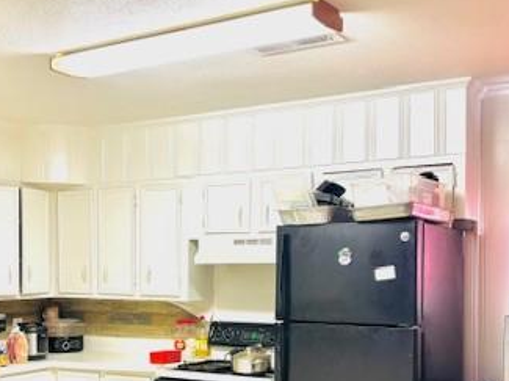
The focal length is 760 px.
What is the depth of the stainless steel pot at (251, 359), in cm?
424.2
